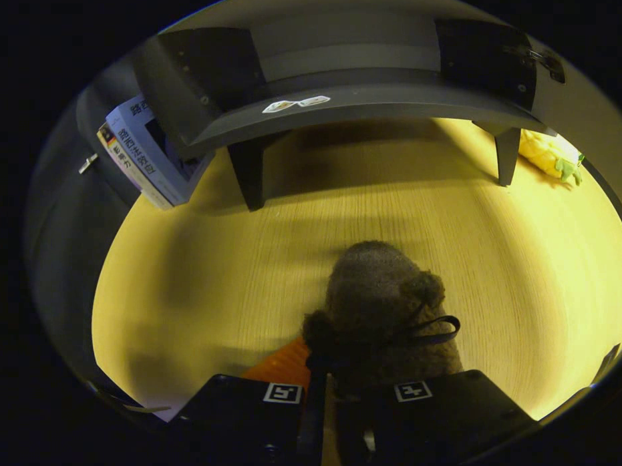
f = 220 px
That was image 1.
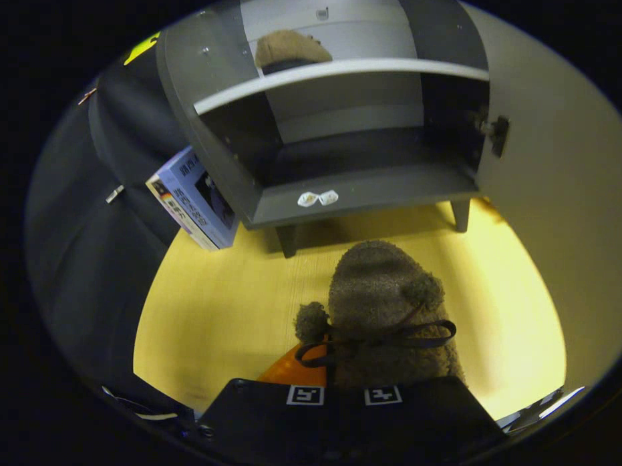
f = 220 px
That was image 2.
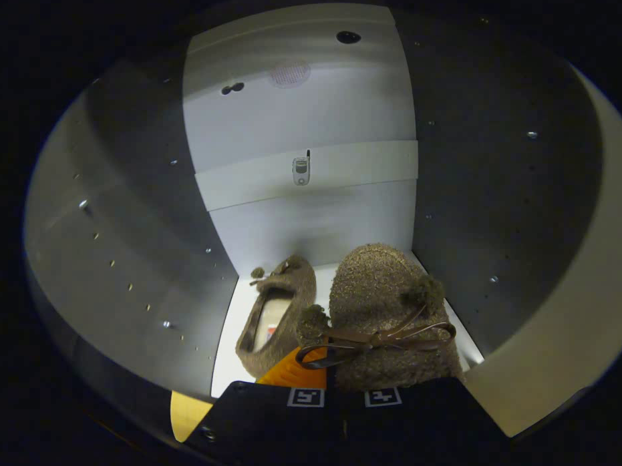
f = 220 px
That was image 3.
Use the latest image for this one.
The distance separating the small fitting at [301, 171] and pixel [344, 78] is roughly 0.179m.
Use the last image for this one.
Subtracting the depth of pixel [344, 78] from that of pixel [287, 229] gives 0.133m.
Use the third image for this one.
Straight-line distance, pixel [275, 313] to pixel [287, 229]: 0.163m.
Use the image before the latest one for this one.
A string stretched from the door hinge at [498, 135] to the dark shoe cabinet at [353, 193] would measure 0.216m.
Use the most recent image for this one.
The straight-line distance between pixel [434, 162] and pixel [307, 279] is 0.257m.
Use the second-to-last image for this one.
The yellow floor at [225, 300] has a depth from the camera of 0.379m.
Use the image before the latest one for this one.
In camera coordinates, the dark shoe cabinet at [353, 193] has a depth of 0.304m.
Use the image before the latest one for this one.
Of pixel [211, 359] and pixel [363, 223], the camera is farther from pixel [363, 223].
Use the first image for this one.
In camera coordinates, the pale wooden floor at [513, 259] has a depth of 0.144m.
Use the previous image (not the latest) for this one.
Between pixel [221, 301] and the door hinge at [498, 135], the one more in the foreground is the door hinge at [498, 135].
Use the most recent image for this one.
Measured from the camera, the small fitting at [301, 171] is 0.316m away.
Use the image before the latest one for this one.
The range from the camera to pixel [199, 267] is 0.473m.
